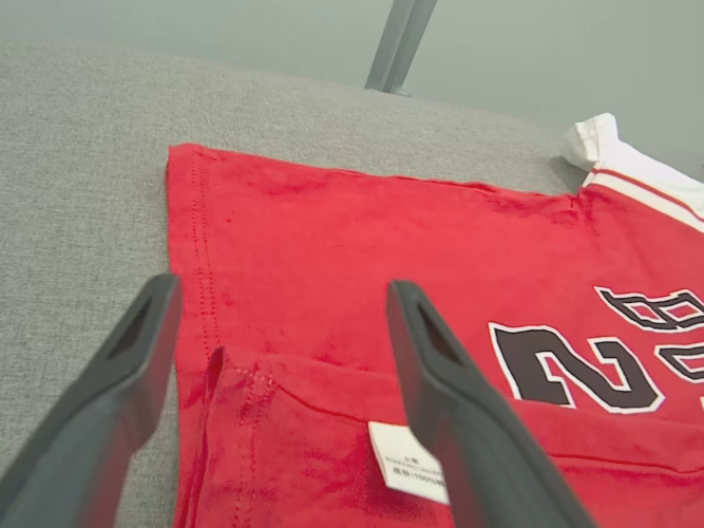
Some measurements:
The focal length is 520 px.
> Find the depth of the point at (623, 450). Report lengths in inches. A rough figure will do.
9 in
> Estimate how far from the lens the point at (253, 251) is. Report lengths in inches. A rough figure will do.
9 in
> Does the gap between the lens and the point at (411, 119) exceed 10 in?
Yes
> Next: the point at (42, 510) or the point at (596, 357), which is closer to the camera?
The point at (42, 510)
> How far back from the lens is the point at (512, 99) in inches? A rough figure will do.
33 in
